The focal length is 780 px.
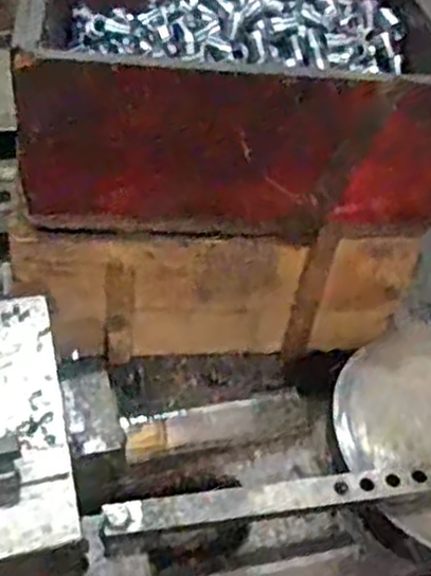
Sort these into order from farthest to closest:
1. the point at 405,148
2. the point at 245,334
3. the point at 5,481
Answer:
the point at 245,334, the point at 405,148, the point at 5,481

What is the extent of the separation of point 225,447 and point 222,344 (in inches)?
7.56

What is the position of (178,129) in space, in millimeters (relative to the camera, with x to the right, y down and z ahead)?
(-28, -121, 593)

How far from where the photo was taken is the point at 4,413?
0.480 meters

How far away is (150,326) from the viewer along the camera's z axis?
0.717 metres

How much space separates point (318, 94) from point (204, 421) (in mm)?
252

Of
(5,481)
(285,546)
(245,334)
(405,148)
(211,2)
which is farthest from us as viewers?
(245,334)

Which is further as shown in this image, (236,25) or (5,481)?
(236,25)

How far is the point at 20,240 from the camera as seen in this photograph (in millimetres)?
639

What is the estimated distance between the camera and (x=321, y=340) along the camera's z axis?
76.6 centimetres

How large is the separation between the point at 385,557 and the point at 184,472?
149 millimetres

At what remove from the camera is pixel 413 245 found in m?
0.690

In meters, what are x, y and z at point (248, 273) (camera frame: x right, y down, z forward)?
(0.029, -0.013, 0.690)

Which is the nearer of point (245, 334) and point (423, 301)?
point (245, 334)

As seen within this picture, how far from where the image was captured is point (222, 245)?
2.191 ft

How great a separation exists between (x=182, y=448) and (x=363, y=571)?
145 millimetres

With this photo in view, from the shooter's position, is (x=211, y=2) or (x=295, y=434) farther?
(x=211, y=2)

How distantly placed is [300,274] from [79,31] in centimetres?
29.7

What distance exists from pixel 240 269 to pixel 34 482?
0.294m

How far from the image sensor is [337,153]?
1.962 ft

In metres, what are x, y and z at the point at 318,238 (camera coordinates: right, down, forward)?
(0.087, -0.042, 0.662)

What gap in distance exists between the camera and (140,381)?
74.3 cm

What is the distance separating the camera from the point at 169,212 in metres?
0.642
